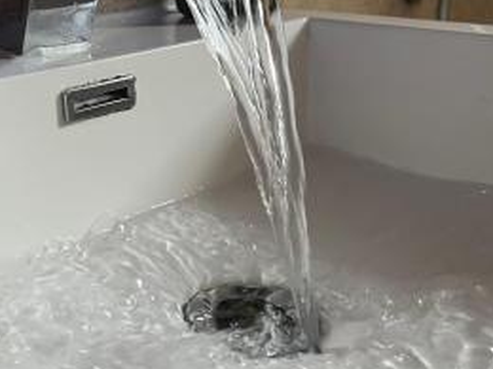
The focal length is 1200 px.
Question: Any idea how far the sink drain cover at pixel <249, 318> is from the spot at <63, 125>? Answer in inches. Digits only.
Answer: 5.1

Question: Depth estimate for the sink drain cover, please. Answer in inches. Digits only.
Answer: 22.0

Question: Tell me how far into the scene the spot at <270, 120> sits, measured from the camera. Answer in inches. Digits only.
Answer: 24.6

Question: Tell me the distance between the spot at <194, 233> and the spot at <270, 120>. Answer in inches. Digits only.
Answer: 2.8

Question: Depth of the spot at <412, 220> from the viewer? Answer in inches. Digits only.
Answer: 25.1

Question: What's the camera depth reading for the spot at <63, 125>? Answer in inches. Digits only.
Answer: 23.5

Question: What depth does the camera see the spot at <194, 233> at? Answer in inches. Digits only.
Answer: 24.4

